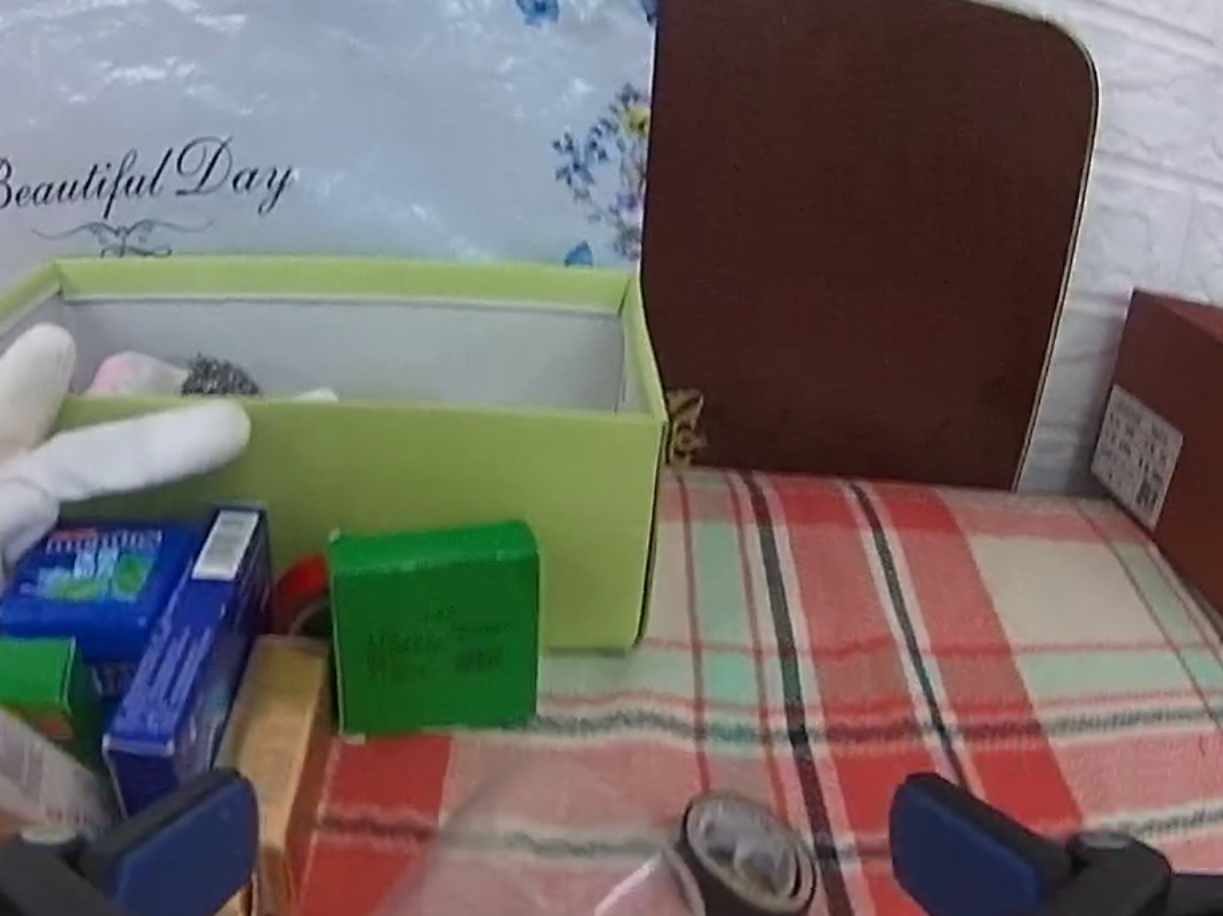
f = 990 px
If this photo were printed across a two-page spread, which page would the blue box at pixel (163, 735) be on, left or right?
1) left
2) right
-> 1
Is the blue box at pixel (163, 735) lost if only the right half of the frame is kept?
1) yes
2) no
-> 1
